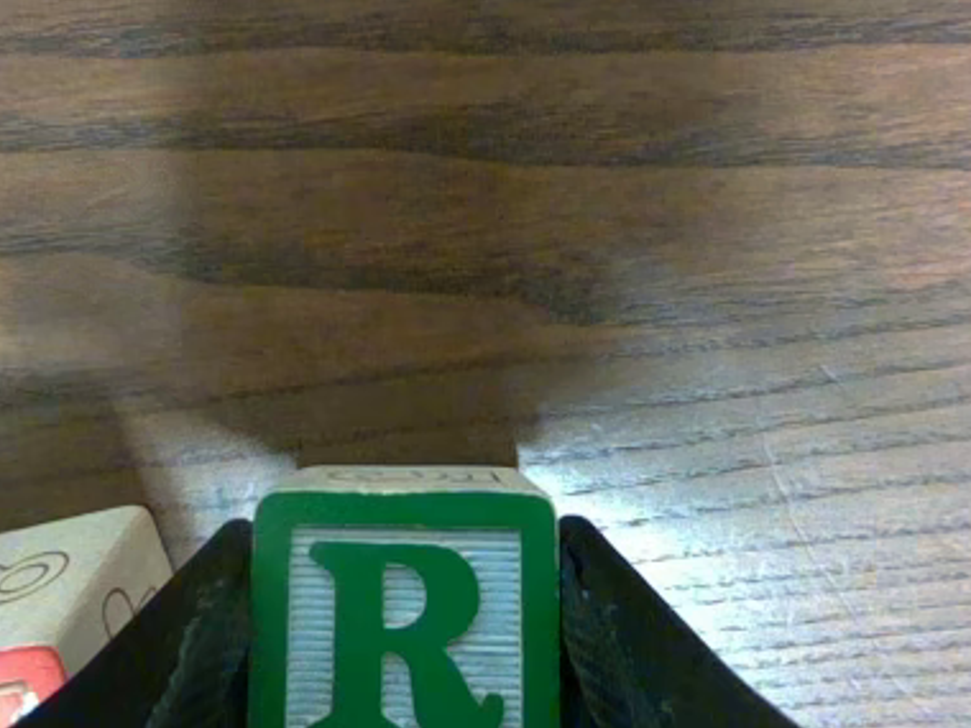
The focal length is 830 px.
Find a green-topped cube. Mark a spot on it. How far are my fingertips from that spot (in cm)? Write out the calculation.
Where the fingertips would meet: pixel (382, 568), depth ≈ 9.5 cm
Green-topped cube: pixel (405, 553), depth ≈ 8.2 cm
Forward = object depth − fingertip depth = 8.2 − 9.5 = -1.3 cm
Right of the fingertips ≈ 0.2 cm
Down from the fingertips ≈ -0.6 cm
Total distance = √(forward² + right² + down²) = √((-1.3)² + 0.2² + (-0.6)²) = 1.4 cm
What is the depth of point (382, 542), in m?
0.082
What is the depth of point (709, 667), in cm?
6.2
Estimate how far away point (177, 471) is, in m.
0.113
